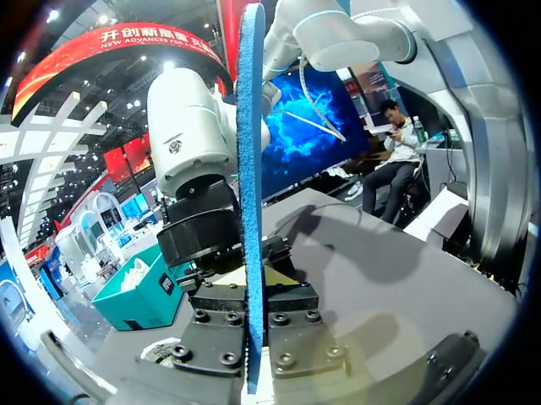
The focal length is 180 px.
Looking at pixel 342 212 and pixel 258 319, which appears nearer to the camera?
pixel 258 319

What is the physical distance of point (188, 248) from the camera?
10.6 centimetres

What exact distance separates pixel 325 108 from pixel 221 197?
256.8 cm

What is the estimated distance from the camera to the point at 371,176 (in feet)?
4.747

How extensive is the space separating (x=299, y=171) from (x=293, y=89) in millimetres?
1181

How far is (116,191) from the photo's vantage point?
498.3cm

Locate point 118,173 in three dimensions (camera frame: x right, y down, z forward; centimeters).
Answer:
(-543.2, -106.7, 498.7)

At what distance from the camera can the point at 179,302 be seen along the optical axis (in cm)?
42.7

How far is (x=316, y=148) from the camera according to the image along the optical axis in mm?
2358

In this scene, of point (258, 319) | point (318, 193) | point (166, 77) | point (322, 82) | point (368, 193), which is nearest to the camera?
point (258, 319)

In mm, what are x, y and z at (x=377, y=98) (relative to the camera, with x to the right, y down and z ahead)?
(3229, -2964, 3710)

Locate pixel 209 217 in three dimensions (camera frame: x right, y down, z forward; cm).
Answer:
(-3.7, 1.0, 11.7)

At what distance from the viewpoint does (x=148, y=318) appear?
1.065 ft

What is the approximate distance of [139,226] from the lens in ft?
15.314

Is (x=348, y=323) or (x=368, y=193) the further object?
(x=368, y=193)

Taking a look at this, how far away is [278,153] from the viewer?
236.2 cm

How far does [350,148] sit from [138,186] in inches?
261.37

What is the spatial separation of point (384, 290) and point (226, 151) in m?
0.315

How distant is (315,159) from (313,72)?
1.310 m

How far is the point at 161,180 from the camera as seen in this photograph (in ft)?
0.530

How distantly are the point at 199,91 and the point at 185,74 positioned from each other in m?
0.046

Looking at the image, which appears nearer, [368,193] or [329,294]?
[329,294]

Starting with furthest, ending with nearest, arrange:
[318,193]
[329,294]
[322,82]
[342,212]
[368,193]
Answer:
[322,82] > [368,193] > [318,193] > [342,212] > [329,294]
